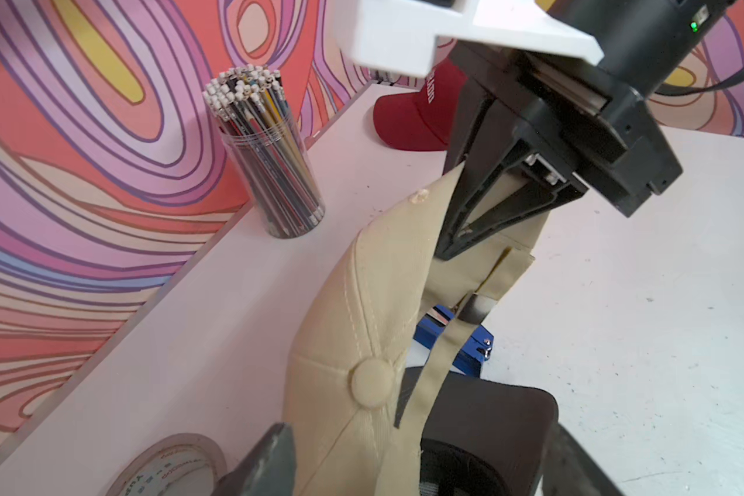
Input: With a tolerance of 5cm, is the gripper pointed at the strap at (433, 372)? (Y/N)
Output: N
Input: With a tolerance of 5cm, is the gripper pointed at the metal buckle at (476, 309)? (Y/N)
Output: N
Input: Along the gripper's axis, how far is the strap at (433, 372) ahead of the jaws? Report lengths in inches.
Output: 4.5in
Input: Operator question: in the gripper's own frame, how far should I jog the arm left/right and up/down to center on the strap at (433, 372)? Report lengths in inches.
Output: right by 0.5in, then down by 3.8in
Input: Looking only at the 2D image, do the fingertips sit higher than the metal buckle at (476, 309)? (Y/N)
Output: N
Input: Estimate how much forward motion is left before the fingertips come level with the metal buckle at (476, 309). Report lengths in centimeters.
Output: 12.7cm
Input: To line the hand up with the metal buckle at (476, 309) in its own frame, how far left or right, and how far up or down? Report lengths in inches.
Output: right by 1.5in, then down by 2.4in
